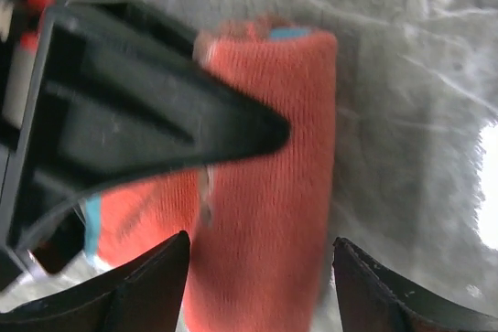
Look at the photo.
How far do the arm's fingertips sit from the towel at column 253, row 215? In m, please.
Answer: 0.019
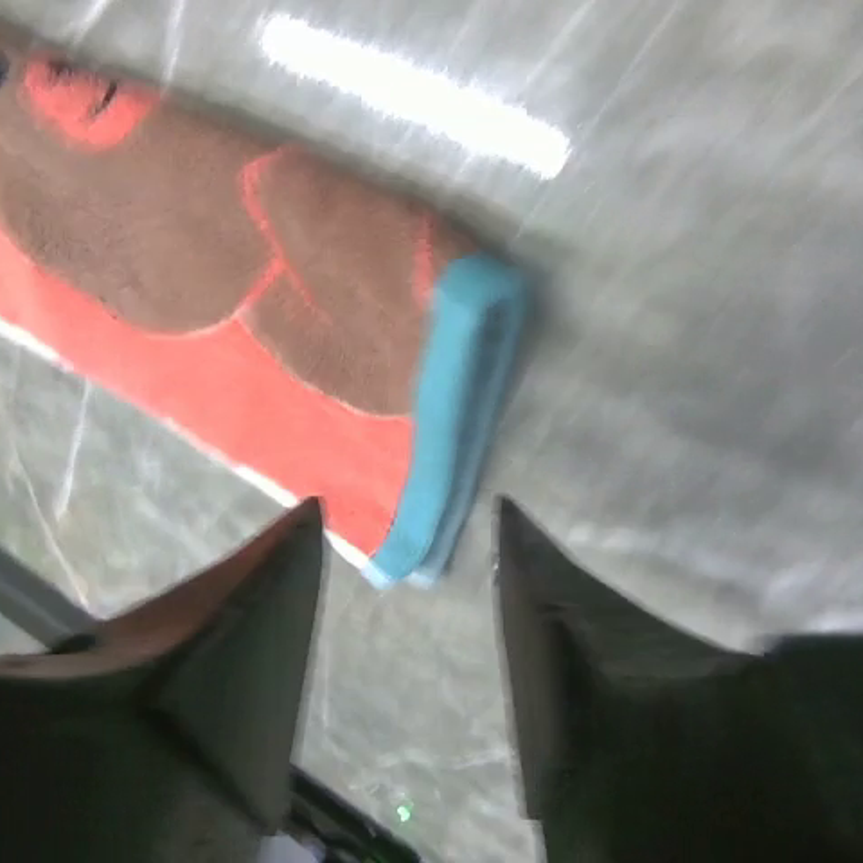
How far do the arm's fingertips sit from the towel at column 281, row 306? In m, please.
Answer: 0.075
